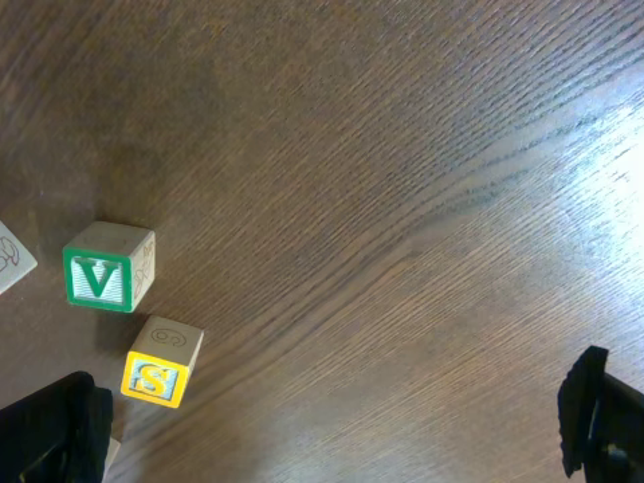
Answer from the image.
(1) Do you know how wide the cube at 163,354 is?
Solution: About 0.031 meters.
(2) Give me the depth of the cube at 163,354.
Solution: 0.214 meters, roughly.
